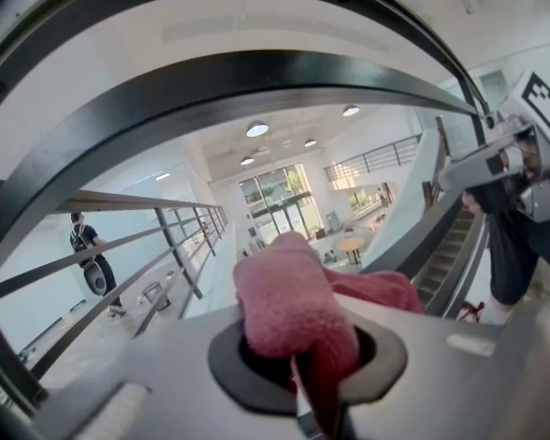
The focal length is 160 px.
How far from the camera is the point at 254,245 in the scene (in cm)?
732.3

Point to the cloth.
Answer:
[288,305]

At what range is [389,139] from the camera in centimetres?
419.8

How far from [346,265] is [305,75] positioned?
609.1cm

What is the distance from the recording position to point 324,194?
23.201 feet

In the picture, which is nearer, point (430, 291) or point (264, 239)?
point (430, 291)

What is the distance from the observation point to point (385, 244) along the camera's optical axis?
211.2 cm

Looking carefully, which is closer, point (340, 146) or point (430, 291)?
point (430, 291)

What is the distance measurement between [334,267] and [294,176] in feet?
14.208

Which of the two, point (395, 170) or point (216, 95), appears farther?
point (395, 170)

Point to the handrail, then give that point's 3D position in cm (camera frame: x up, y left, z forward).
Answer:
(223, 88), at (6.6, 2.8, 6.6)

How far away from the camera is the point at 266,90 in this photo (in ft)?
0.244

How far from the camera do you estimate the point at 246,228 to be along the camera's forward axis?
726.5 cm

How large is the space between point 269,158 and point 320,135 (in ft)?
8.196

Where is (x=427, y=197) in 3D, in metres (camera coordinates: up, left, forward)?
(0.399, -2.790, 2.141)

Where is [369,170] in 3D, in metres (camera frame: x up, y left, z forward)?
(1.909, -3.549, 5.242)

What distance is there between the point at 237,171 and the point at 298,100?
288.40 inches

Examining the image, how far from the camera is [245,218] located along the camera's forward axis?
7.239m

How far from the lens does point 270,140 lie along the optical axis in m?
6.228
